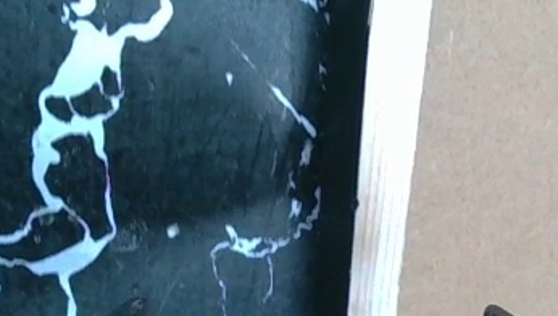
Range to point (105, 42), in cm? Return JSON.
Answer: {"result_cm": 15.0}
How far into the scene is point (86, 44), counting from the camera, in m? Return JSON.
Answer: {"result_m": 0.148}
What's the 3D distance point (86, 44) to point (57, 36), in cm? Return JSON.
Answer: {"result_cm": 0.6}
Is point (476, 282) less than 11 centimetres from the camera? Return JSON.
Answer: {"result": false}
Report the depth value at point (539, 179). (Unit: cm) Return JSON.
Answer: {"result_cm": 19.1}
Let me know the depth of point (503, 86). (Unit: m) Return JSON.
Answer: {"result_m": 0.176}
